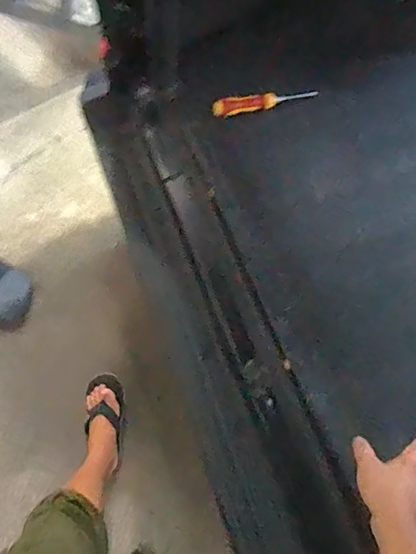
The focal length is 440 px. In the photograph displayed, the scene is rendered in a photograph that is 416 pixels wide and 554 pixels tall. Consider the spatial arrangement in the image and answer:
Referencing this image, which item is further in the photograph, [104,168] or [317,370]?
[104,168]

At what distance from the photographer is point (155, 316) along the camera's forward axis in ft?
4.576

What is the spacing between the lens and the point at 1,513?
3.919 ft

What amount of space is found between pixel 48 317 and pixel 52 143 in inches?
25.65

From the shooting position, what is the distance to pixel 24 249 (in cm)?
143.0

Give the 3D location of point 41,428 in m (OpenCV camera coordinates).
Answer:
(-0.491, 0.441, 1.284)

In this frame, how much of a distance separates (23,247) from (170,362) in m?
0.619

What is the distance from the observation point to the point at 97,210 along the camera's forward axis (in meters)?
1.501

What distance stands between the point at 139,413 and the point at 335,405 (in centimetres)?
77.0

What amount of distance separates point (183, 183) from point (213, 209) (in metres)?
0.099

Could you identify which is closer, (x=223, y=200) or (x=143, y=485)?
(x=223, y=200)

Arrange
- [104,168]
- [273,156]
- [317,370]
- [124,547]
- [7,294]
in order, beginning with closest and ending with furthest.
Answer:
[317,370]
[273,156]
[104,168]
[124,547]
[7,294]

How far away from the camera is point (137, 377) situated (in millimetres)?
1369

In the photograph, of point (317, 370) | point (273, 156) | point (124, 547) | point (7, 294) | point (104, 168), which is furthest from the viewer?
point (7, 294)

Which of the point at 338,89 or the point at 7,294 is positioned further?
the point at 7,294

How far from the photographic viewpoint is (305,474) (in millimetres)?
751

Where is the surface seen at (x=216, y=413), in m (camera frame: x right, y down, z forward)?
(0.013, 0.258, 0.852)

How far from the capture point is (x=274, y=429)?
783mm

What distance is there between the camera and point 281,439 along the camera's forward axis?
0.777 meters

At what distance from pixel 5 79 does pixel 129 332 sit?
1076 millimetres

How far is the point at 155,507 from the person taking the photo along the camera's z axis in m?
1.280

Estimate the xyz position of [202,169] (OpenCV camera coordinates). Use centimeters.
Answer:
(-1.4, -21.5, 87.3)

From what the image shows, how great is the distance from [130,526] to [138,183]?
947 mm
